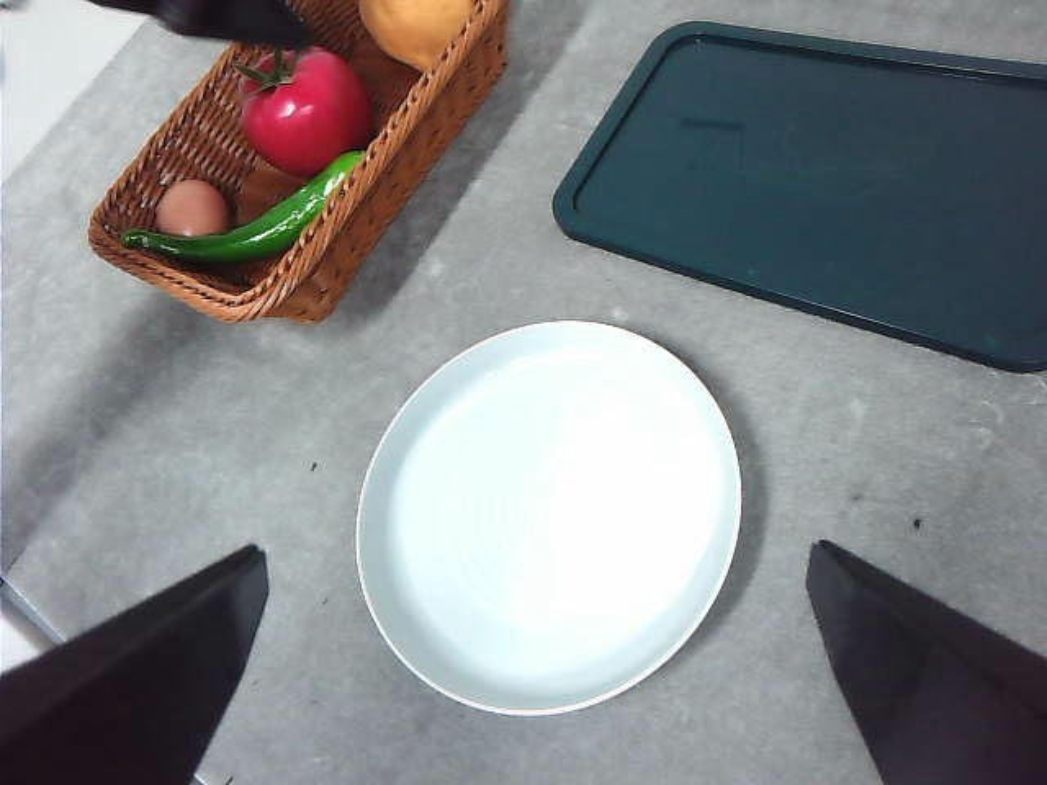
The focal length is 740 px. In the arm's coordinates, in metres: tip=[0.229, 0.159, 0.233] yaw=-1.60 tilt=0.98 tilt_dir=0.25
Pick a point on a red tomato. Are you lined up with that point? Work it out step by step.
Red tomato: at (311, 115)
Spot straight below the gripper: (735, 728)
Offset right in the image ≈ -0.199 m
Offset up in the image ≈ 0.347 m
Image right, in the arm's axes = (cos(yaw), sin(yaw)) = (cos(-1.60), sin(-1.60)) = (-0.029, -1.000)
Image up, in the arm's axes = (-sin(yaw), cos(yaw)) = (1.000, -0.029)
Move = offset right × image right + offset up × image up = -0.199 × (-0.029, -1.000) + 0.347 × (1.000, -0.029) = (0.353, 0.189) m
New position = tip + move = (0.229, 0.159) + (0.353, 0.189) = (0.582, 0.348) m
Distance to move = √(0.353² + 0.189²) = 0.400 m
Lined up (within 0.02 m)? 0.400 ≥ 0.02, so no
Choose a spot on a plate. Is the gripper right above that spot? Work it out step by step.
Plate: at (550, 497)
Spot straight below the gripper: (735, 728)
Offset right in the image ≈ -0.070 m
Offset up in the image ≈ 0.101 m
Image right, in the arm's axes = (cos(yaw), sin(yaw)) = (cos(-1.60), sin(-1.60)) = (-0.029, -1.000)
Image up, in the arm's axes = (-sin(yaw), cos(yaw)) = (1.000, -0.029)
Move = offset right × image right + offset up × image up = -0.070 × (-0.029, -1.000) + 0.101 × (1.000, -0.029) = (0.103, 0.067) m
New position = tip + move = (0.229, 0.159) + (0.103, 0.067) = (0.332, 0.226) m
Distance to move = √(0.103² + 0.067²) = 0.123 m
Lined up (within 0.02 m)? 0.123 ≥ 0.02, so no
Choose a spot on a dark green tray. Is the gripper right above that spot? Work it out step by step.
Dark green tray: at (856, 183)
Spot straight below the gripper: (735, 728)
Offset right in the image ≈ 0.096 m
Offset up in the image ≈ 0.247 m
Image right, in the arm's axes = (cos(yaw), sin(yaw)) = (cos(-1.60), sin(-1.60)) = (-0.029, -1.000)
Image up, in the arm's axes = (-sin(yaw), cos(yaw)) = (1.000, -0.029)
Move = offset right × image right + offset up × image up = 0.096 × (-0.029, -1.000) + 0.247 × (1.000, -0.029) = (0.244, -0.103) m
New position = tip + move = (0.229, 0.159) + (0.244, -0.103) = (0.473, 0.056) m
Distance to move = √(0.244² + (-0.103)²) = 0.265 m
Lined up (within 0.02 m)? 0.265 ≥ 0.02, so no
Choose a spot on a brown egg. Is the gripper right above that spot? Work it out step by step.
Brown egg: at (190, 208)
Spot straight below the gripper: (735, 728)
Offset right in the image ≈ -0.294 m
Offset up in the image ≈ 0.312 m
Image right, in the arm's axes = (cos(yaw), sin(yaw)) = (cos(-1.60), sin(-1.60)) = (-0.029, -1.000)
Image up, in the arm's axes = (-sin(yaw), cos(yaw)) = (1.000, -0.029)
Move = offset right × image right + offset up × image up = -0.294 × (-0.029, -1.000) + 0.312 × (1.000, -0.029) = (0.321, 0.285) m
New position = tip + move = (0.229, 0.159) + (0.321, 0.285) = (0.550, 0.444) m
Distance to move = √(0.321² + 0.285²) = 0.429 m
Lined up (within 0.02 m)? 0.429 ≥ 0.02, so no
